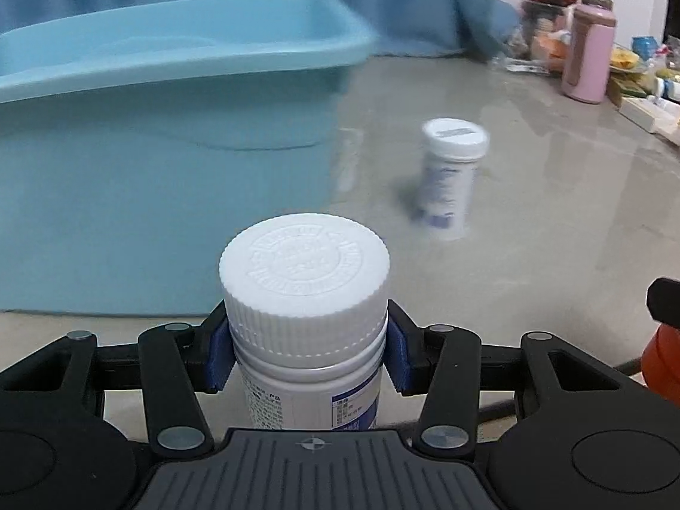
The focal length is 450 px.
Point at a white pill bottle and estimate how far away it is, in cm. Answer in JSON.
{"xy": [302, 279], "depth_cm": 10.4}
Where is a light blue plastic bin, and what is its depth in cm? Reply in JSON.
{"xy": [86, 163], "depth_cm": 20.5}
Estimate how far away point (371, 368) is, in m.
0.111
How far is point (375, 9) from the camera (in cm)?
82.2
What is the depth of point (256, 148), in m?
0.212
